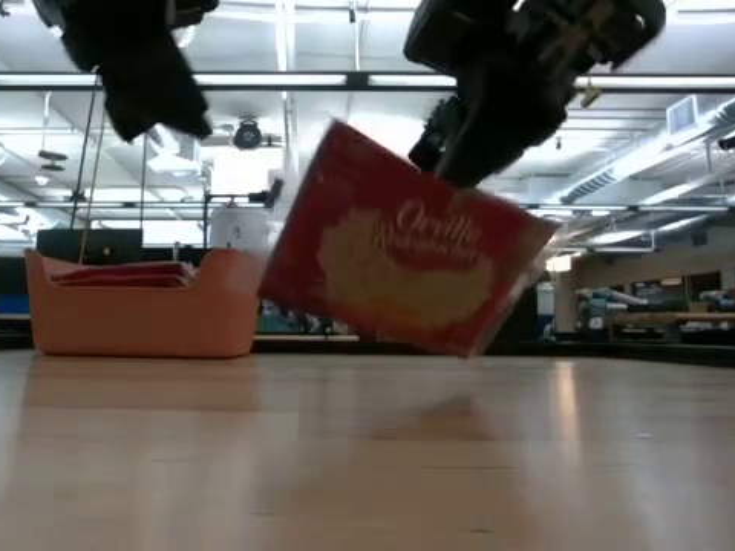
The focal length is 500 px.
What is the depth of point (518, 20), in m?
0.30
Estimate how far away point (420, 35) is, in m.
0.33
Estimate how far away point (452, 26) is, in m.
0.31
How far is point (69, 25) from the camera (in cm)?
29.6
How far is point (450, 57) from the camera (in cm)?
33.4
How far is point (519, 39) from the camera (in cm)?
29.9
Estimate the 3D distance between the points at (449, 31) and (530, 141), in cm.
9.0
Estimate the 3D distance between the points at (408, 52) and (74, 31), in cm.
21.4
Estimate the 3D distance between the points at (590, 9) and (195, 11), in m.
0.25
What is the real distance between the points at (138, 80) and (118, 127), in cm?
9.1
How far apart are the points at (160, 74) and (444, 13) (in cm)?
17.6
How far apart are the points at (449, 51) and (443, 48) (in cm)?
0.5
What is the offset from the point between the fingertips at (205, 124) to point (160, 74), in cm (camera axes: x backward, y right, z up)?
1.8, -2.3, 2.3
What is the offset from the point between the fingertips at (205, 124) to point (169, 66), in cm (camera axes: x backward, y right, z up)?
1.6, -1.8, 2.8
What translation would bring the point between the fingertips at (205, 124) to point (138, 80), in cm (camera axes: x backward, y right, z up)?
1.6, -3.5, 2.1
